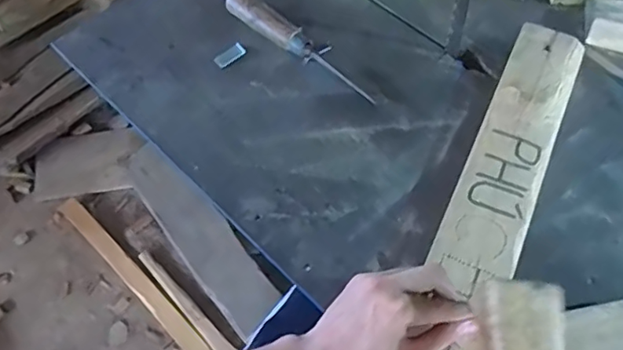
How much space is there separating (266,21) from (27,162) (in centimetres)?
97.7

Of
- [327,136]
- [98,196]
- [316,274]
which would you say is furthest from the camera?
[98,196]

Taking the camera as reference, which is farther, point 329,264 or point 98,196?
point 98,196

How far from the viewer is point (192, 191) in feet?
4.227

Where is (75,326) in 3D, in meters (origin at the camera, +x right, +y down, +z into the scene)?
(-0.518, 0.332, 1.225)

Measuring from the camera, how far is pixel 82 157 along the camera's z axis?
4.581ft

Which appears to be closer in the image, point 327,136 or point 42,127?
point 327,136

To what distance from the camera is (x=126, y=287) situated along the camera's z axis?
1.255 m

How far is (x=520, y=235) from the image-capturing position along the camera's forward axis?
49.8 centimetres

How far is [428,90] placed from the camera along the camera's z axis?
61.9 centimetres

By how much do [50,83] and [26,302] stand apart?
1.683ft

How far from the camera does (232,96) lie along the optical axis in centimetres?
61.7

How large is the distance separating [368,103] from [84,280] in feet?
3.070

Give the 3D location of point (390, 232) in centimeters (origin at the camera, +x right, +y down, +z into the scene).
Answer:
(7.6, 5.6, 53.5)

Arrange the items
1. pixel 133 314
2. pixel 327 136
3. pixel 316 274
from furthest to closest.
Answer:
pixel 133 314 → pixel 327 136 → pixel 316 274

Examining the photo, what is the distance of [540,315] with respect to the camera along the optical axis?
1.226 ft

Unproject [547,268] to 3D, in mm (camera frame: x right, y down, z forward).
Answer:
(219, 87, 515)

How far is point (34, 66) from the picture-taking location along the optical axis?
4.323 ft

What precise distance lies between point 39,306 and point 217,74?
0.886m

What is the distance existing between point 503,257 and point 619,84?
0.282 metres

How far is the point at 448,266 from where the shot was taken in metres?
0.476

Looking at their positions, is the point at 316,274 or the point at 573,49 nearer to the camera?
the point at 316,274

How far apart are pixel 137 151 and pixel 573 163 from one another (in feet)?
3.532
